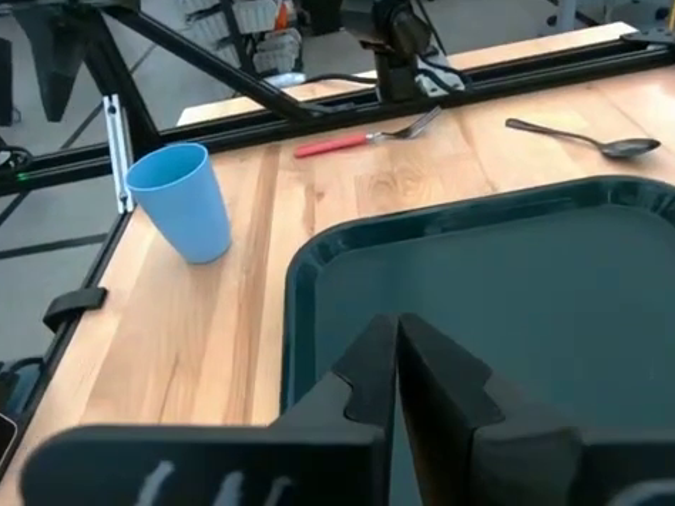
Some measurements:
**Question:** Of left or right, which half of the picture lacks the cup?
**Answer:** right

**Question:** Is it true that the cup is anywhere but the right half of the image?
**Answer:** yes

